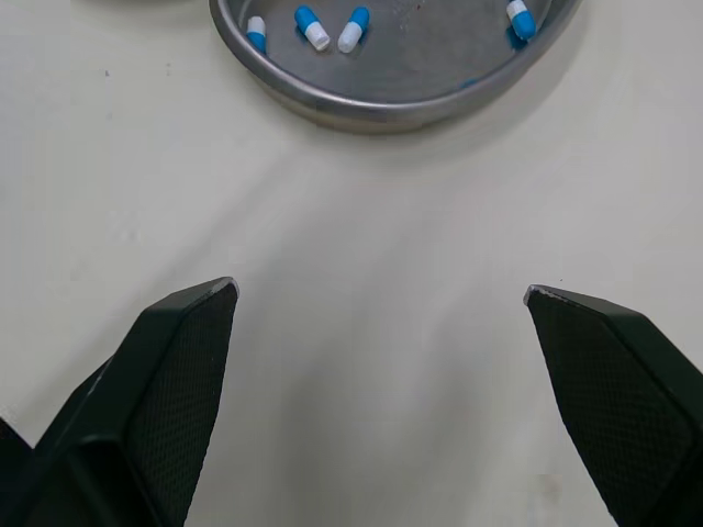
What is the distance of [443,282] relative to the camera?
148mm

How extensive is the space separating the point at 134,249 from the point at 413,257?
0.095 meters

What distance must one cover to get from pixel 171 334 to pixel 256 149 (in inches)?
4.13

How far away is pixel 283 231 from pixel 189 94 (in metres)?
0.066

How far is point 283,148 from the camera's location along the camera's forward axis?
159 mm

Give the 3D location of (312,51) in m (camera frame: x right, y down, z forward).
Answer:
(-0.016, -0.086, 0.171)

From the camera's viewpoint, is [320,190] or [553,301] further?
[320,190]

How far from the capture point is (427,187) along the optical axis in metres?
0.159

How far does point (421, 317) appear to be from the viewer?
14.5 centimetres

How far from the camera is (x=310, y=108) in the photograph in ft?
0.473

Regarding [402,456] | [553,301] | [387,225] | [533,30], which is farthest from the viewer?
[533,30]

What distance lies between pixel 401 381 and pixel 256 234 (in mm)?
69

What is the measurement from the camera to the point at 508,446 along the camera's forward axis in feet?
0.441

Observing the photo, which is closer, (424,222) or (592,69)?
(424,222)

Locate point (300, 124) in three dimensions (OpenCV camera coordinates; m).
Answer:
(-0.020, -0.053, 0.162)

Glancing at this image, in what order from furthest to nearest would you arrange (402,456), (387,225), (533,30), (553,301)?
1. (533,30)
2. (387,225)
3. (402,456)
4. (553,301)

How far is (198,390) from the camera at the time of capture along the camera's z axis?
0.250 ft

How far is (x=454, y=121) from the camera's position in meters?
0.167

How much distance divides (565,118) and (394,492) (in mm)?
155

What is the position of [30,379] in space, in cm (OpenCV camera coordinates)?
(-9.8, 3.5, 12.9)

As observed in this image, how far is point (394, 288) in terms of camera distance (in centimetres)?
14.7

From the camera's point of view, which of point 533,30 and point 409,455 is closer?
point 409,455

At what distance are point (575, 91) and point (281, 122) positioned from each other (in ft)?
0.400
